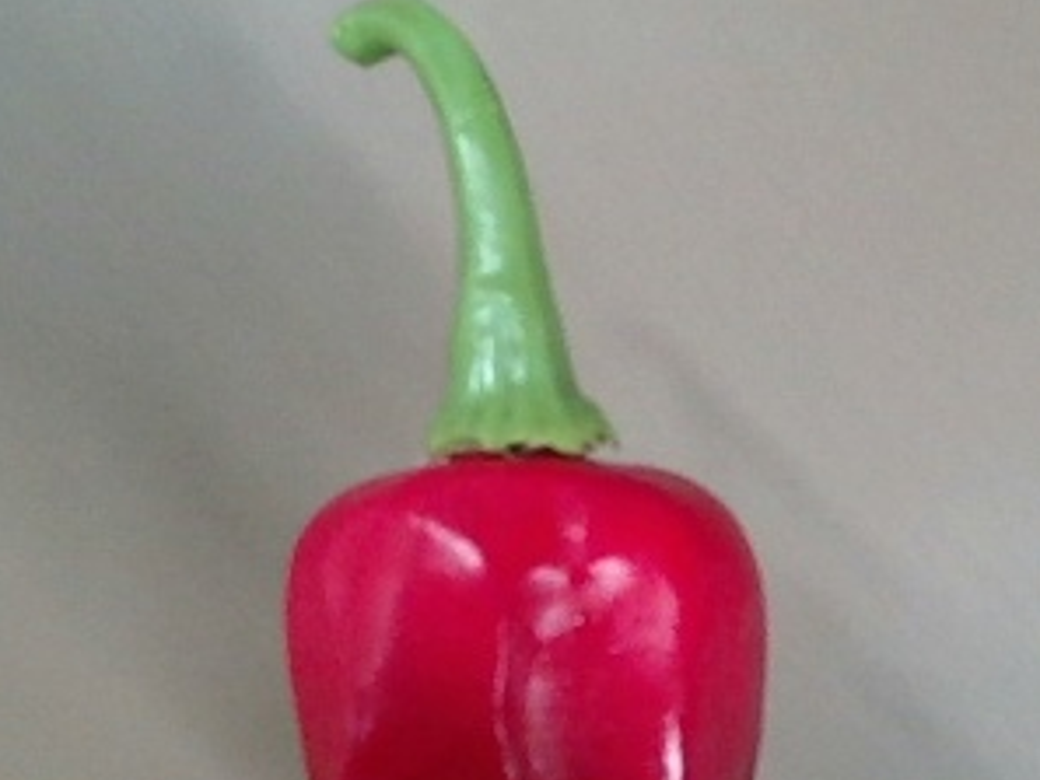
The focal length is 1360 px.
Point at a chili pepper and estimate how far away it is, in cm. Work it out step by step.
Pixel: (527, 620)
Edge pixels: (288, 610), (761, 610)
Span in the image = 761 - 288 = 473 px
Actual span ≈ 4.2 cm
Distance from the camera = focal length * actual span / span in the image = 1360 * 4.2 / 473 = 12.1 cm
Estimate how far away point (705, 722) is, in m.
0.11
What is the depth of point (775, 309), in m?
0.28
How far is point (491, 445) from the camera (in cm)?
12.4
